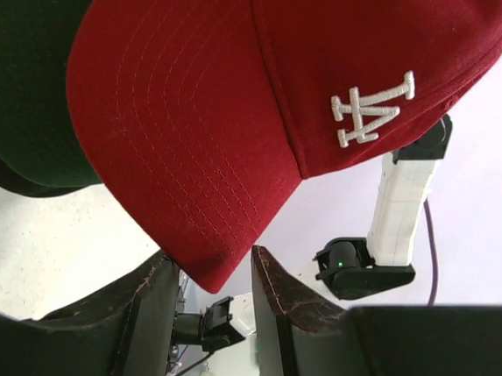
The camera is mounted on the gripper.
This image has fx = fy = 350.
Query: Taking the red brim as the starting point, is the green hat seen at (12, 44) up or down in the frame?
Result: Up
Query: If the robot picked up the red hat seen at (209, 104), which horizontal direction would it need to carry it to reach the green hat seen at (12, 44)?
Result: Left
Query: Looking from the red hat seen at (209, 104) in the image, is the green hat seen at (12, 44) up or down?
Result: Up
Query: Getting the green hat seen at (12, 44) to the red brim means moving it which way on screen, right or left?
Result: Right
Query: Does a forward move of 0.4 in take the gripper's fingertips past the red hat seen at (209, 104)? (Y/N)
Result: N
